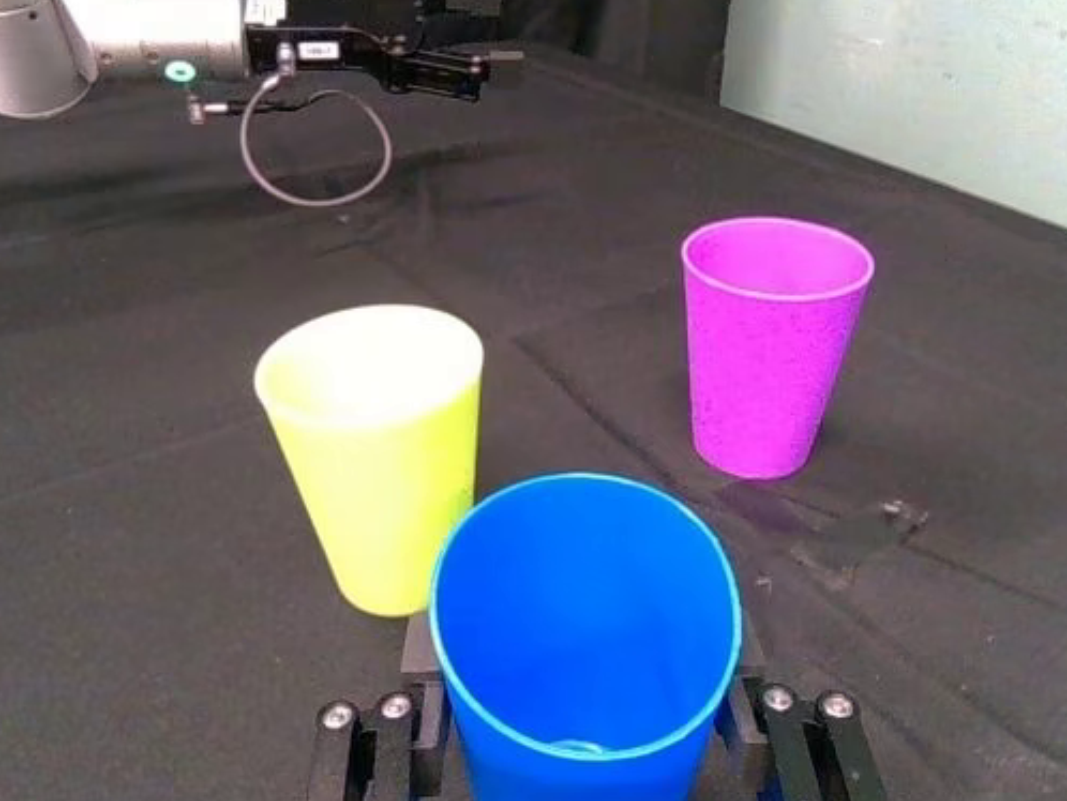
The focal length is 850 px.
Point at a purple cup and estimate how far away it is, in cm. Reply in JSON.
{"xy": [753, 262], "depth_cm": 31.7}
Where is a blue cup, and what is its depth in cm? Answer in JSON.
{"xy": [585, 600], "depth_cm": 18.6}
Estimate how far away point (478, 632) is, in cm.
18.1
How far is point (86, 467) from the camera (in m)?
0.332
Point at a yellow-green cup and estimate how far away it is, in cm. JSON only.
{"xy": [367, 390], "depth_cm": 26.5}
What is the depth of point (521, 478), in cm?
31.8
